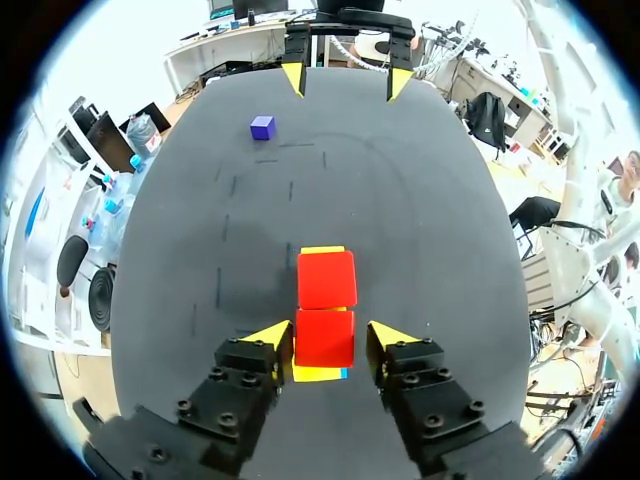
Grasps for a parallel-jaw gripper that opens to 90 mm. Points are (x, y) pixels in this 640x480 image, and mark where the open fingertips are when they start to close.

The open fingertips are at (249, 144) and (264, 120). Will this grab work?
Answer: Yes

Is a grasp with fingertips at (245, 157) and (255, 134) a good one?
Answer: No

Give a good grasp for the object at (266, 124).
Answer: [[242, 133], [287, 129]]

